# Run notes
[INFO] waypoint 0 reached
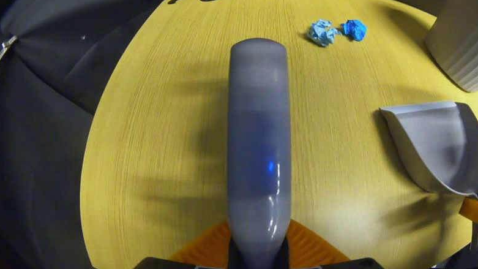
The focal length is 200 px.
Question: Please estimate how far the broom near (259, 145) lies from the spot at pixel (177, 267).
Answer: My estimate is 84 mm.

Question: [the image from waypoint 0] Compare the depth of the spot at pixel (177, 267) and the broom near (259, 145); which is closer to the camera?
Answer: The spot at pixel (177, 267) is nearer the lens.

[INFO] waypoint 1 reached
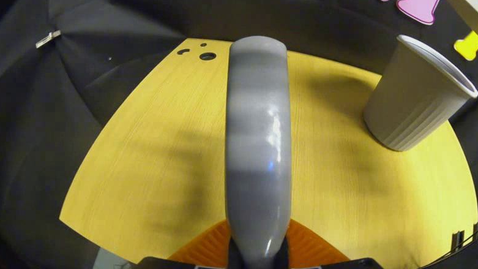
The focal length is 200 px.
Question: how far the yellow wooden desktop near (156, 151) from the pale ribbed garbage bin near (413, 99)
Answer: Estimated: 526 mm.

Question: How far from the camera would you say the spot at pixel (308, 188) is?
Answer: Its depth is about 325 mm.

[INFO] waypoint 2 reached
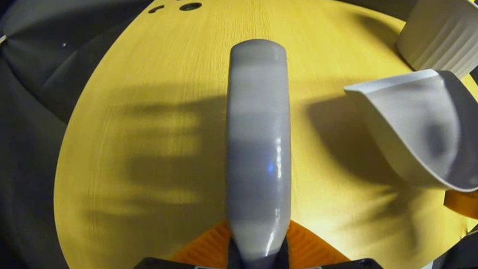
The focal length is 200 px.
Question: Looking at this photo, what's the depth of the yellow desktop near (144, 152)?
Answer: The depth is 217 mm.

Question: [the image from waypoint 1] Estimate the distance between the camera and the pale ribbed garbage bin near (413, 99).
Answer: About 258 mm from the camera.

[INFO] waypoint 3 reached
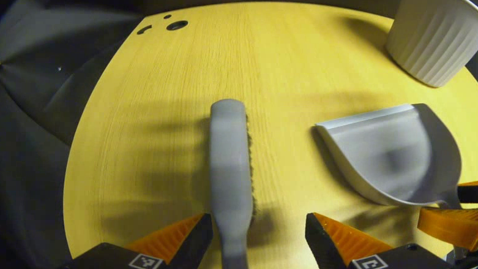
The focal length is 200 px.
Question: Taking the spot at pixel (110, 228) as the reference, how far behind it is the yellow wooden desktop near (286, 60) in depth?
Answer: Estimated 108 mm.

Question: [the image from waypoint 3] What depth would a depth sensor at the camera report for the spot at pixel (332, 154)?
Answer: Looks like 203 mm.

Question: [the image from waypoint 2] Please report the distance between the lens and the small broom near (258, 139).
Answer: Approximately 110 mm.

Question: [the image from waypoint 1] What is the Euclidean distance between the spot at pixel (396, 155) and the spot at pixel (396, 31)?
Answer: It comes to 422 mm.

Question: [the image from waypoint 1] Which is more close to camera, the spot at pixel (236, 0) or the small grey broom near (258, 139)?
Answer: That's the small grey broom near (258, 139).

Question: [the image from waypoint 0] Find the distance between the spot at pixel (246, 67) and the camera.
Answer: 116 mm, roughly.

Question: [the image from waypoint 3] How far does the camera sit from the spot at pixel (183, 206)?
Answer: It's about 193 mm away.

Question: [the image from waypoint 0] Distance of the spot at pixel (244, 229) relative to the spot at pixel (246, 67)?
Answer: Just about 110 mm.

